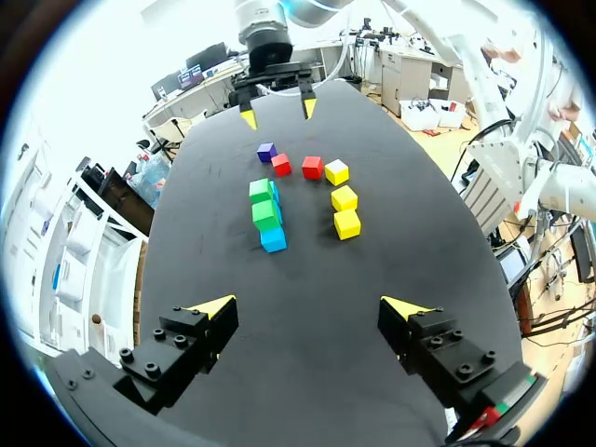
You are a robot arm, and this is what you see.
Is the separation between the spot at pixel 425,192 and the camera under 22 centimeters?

no

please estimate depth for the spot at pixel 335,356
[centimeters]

The spot at pixel 335,356 sits about 20.6 centimeters away.

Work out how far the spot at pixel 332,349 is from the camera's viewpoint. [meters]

Close to 0.211 meters.

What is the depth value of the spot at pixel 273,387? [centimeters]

Its depth is about 19.2 centimeters.

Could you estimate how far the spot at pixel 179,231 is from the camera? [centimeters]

The camera is 35.7 centimeters from the spot at pixel 179,231.

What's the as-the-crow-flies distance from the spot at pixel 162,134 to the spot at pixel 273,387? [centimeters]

My estimate is 226.9 centimeters.

